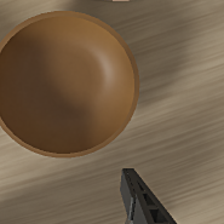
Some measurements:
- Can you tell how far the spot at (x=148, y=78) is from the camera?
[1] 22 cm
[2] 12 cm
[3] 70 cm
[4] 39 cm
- 1
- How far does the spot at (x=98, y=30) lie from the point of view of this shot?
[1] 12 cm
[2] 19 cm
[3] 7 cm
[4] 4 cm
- 2
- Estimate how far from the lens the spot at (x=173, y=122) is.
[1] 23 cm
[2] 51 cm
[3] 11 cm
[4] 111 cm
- 1
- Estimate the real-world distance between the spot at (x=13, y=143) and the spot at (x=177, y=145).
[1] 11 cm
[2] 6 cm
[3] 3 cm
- 1
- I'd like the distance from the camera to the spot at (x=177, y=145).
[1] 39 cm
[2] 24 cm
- 2
